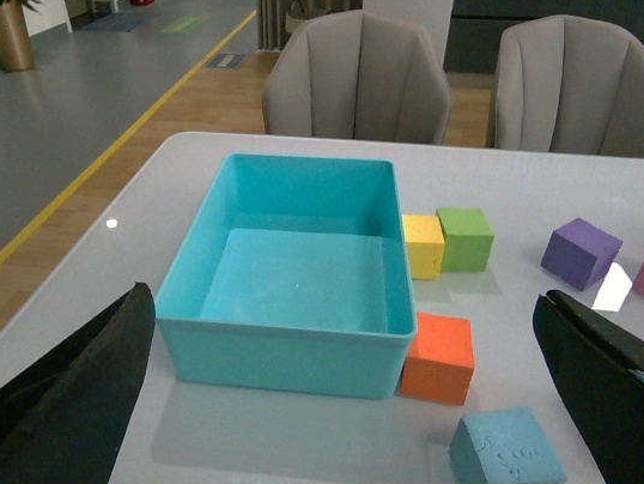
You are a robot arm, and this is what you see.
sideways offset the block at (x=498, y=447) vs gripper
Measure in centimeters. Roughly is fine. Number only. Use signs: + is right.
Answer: +15
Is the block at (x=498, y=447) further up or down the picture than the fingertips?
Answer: down
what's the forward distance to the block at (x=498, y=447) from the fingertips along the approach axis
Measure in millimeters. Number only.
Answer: 143
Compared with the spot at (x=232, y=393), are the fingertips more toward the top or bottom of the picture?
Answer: top
